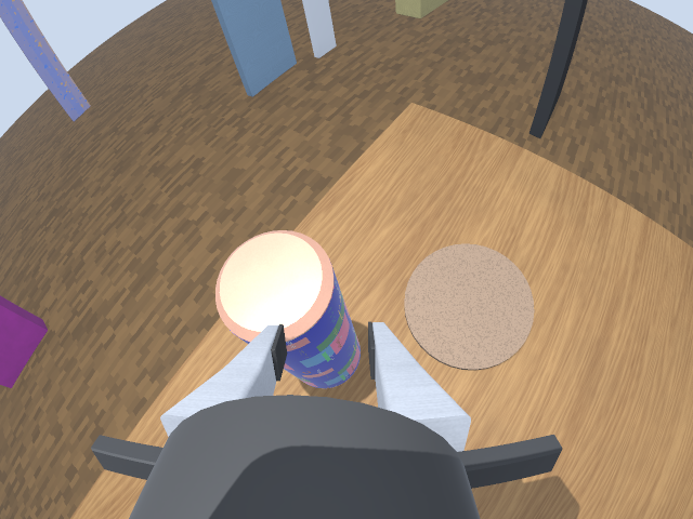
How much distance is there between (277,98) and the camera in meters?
1.663

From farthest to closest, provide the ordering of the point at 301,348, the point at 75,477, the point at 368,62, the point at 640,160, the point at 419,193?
the point at 368,62, the point at 640,160, the point at 75,477, the point at 419,193, the point at 301,348

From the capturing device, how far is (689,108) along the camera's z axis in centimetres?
138.9

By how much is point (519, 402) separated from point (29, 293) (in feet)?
6.690

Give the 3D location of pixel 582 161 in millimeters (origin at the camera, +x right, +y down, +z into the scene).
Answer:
(1004, -418, 1260)

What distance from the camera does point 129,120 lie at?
6.018ft

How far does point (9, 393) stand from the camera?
3.474ft

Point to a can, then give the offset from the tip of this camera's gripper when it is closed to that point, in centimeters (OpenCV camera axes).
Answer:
(293, 300), offset (-1.3, -1.3, 1.2)

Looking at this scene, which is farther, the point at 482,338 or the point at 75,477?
the point at 75,477

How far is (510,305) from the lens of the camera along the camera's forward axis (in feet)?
0.841

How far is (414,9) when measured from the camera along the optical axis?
1.926 meters

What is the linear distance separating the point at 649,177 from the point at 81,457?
2598 mm

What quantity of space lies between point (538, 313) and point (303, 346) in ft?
0.658

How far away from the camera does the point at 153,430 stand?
244 millimetres

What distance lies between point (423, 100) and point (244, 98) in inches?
36.42

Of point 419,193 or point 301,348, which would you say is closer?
point 301,348

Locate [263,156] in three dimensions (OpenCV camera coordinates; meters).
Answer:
(-0.355, -0.443, 1.464)

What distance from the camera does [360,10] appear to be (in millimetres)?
2121

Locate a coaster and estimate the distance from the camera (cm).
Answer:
[469,306], 26.1 cm
